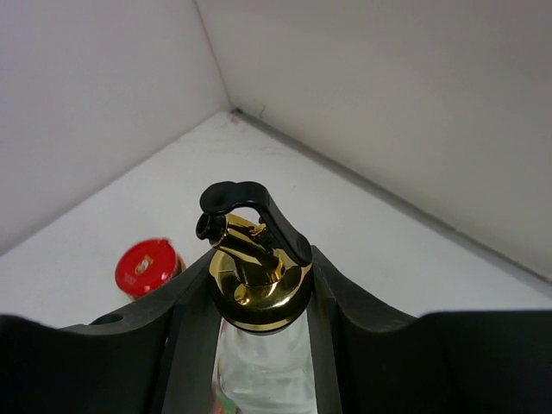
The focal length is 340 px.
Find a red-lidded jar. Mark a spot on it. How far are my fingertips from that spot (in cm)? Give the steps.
Where the fingertips would meet: pixel (265, 253), depth ≈ 14.9 cm
Red-lidded jar: pixel (152, 262), depth ≈ 34.4 cm
Forward = object depth − fingertip depth = 34.4 − 14.9 = 19.5 cm
Right of the fingertips ≈ -12.2 cm
Down from the fingertips ≈ 3.5 cm
Straight-line distance = √(forward² + right² + down²) = √(19.5² + (-12.2)² + 3.5²) = 23.3 cm
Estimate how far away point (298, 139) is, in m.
0.626
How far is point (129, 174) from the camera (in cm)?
65.3
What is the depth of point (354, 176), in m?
0.549
